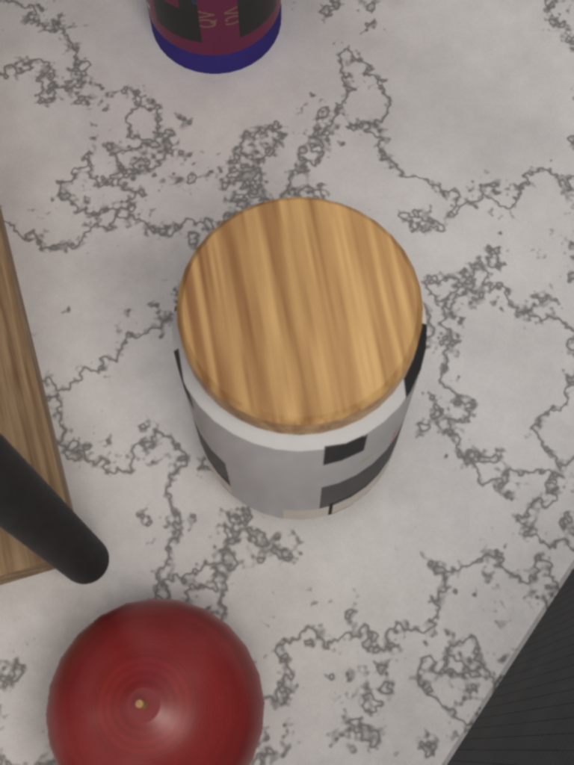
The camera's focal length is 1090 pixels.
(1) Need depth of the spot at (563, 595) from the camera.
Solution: 32.8 inches
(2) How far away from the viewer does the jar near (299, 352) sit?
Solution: 13.2 inches
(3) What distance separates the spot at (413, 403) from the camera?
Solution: 18.5 inches
